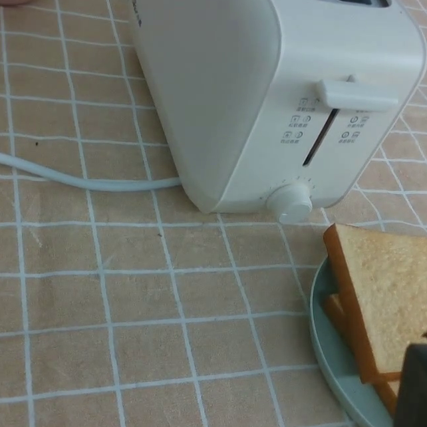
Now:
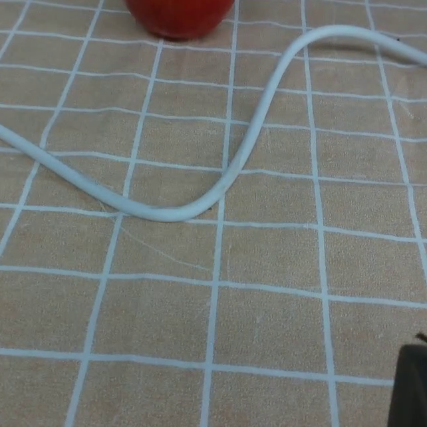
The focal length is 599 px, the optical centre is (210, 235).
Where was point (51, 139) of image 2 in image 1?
out of view
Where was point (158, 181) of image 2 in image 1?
out of view
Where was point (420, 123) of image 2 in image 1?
[46, 252]
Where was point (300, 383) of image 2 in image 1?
out of view
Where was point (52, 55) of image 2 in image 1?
out of view
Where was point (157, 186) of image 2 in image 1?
out of view
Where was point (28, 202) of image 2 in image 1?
out of view
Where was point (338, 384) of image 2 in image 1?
out of view
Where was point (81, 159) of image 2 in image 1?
out of view
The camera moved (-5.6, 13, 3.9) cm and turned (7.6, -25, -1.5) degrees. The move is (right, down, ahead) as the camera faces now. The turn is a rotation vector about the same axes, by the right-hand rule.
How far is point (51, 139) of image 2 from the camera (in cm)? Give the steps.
Same point in image 1: out of view, so can't triangulate
Depth ≈ 30.7 cm
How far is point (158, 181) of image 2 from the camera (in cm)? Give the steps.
Same point in image 1: out of view, so can't triangulate
Depth ≈ 29.4 cm
